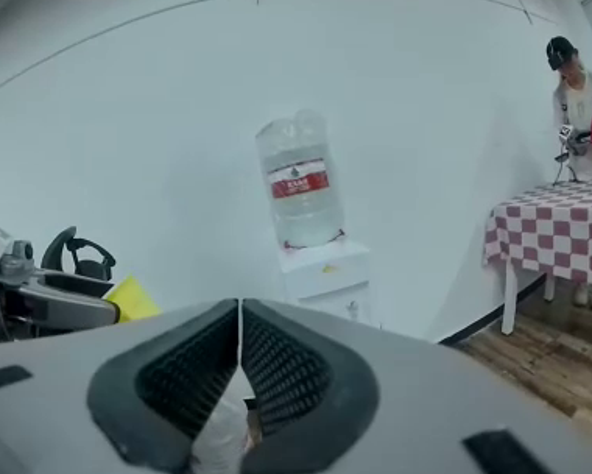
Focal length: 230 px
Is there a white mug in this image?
no
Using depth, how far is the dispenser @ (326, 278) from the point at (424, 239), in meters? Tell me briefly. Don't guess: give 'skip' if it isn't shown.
The straight-line distance between the dispenser @ (326, 278) and the point at (424, 239) is 0.640 m.
